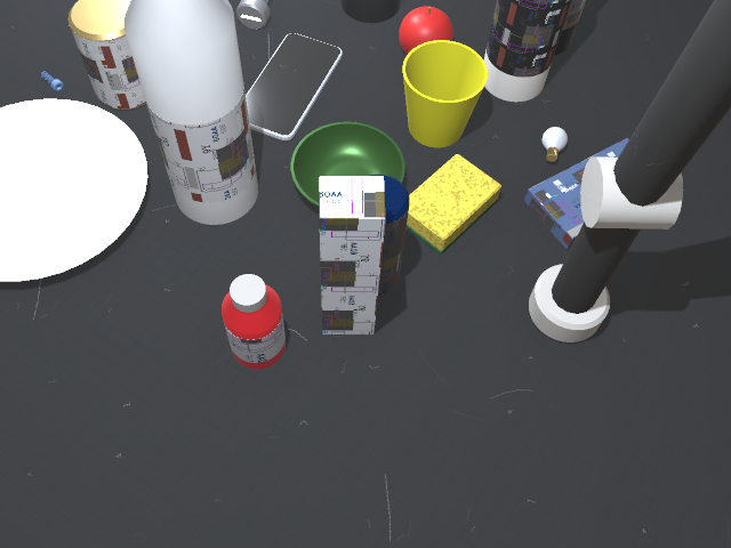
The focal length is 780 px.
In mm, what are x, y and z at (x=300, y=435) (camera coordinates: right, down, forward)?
(-58, 145, 697)

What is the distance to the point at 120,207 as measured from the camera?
31.37 inches

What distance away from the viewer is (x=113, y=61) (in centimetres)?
81.3

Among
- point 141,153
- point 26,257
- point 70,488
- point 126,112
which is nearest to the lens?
point 70,488

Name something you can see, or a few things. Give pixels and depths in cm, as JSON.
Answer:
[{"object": "box", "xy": [351, 251], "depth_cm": 61.7}, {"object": "can", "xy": [106, 51], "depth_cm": 80.1}, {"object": "cup", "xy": [442, 81], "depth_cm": 86.8}, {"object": "bowl", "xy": [344, 155], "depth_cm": 85.2}]

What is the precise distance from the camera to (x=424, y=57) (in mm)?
839

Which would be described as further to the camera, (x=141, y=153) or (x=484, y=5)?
(x=484, y=5)

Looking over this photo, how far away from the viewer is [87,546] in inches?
25.33

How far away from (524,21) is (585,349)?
343mm

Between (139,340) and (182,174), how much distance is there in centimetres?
16.3

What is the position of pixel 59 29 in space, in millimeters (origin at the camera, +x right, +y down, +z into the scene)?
(-370, -296, 941)

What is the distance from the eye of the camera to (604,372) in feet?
2.421

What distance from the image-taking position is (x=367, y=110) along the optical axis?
89.3cm

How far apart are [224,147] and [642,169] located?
367mm

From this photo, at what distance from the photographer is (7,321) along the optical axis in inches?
29.27

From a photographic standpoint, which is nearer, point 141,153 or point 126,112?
point 141,153

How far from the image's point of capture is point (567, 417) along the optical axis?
714 mm

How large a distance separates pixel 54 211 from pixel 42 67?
0.698 feet
